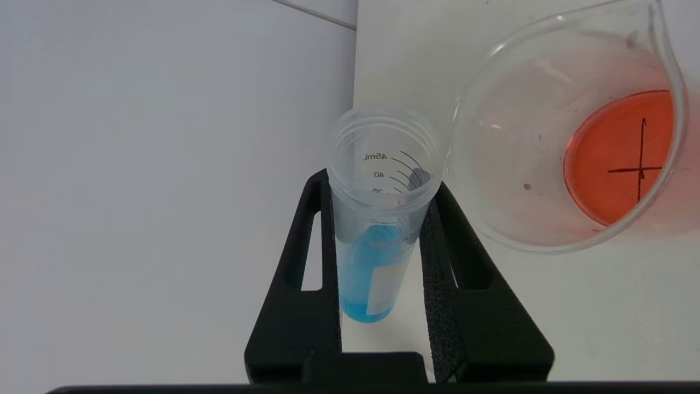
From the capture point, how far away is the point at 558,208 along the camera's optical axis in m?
0.22

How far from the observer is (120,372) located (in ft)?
0.95

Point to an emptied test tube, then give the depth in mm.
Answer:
[380,208], 97 mm

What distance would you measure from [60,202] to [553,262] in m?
0.35

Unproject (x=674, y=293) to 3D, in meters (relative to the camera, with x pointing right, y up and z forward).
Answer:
(0.161, -0.049, 0.172)

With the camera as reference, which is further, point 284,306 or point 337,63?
point 337,63

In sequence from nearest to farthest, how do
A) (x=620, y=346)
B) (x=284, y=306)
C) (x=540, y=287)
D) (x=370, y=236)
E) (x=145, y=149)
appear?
(x=284, y=306), (x=370, y=236), (x=620, y=346), (x=540, y=287), (x=145, y=149)

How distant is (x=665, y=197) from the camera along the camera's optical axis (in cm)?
17.3

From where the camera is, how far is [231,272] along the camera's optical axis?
0.34 metres

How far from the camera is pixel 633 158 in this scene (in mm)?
185

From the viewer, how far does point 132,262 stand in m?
0.29

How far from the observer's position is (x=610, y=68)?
0.613ft

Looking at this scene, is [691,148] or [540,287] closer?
[691,148]

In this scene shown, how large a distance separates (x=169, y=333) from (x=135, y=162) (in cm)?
15.2

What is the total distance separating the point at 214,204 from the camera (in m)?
0.33

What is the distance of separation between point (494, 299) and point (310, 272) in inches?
12.79

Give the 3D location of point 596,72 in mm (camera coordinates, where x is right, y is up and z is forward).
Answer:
(137, 67, 191)

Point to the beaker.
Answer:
(569, 142)

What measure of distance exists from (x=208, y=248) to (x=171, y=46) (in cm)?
18.3
